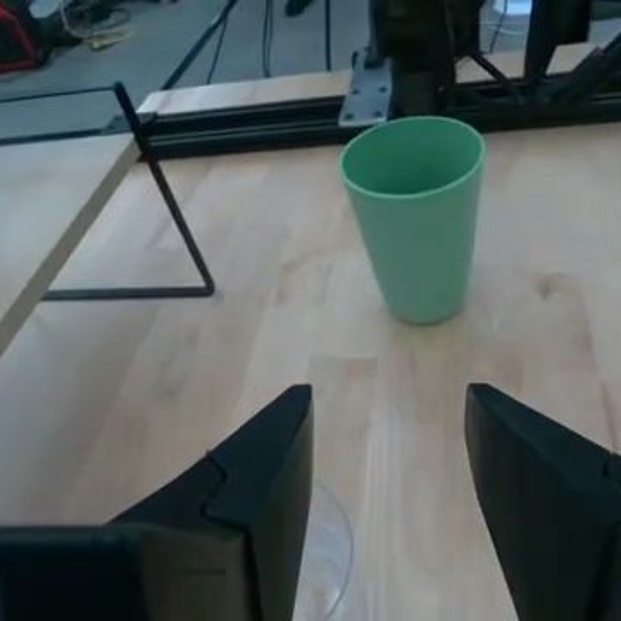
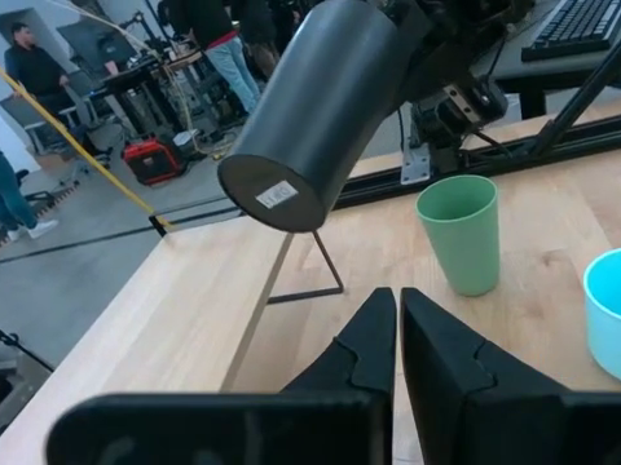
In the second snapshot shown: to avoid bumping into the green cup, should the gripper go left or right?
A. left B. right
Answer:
A
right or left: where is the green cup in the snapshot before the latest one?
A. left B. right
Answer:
B
